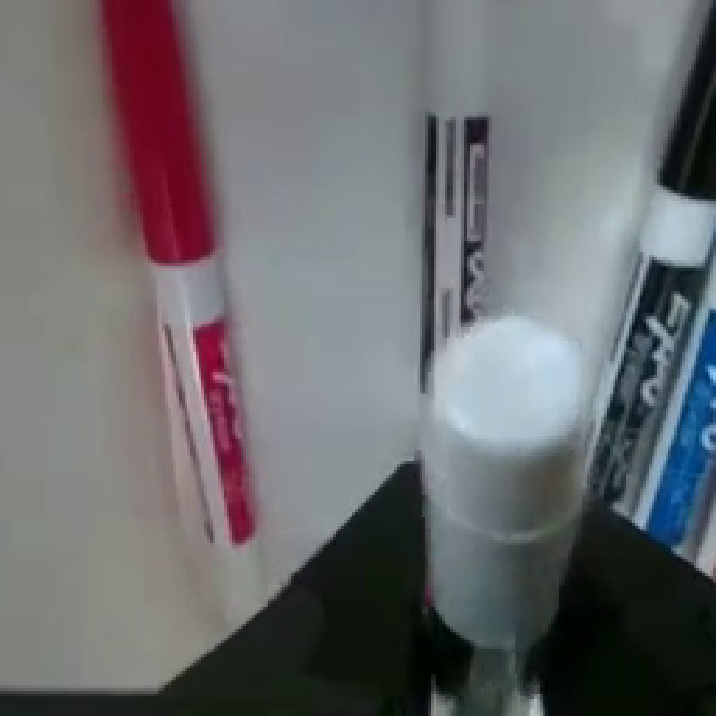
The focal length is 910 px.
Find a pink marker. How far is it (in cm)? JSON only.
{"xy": [138, 26], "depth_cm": 13.5}
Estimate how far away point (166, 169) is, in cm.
14.5
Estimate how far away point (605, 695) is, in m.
0.075
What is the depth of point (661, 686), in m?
0.064
